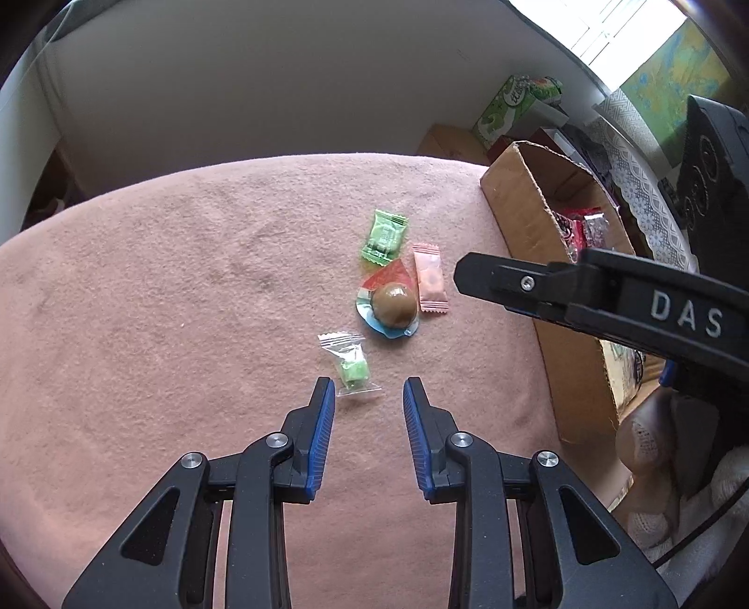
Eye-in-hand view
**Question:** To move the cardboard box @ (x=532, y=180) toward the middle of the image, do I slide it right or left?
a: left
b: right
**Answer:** a

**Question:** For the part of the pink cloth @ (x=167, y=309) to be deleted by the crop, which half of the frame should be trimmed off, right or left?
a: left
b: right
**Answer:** a

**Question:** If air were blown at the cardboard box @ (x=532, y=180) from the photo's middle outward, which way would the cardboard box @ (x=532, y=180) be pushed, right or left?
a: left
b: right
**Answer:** b

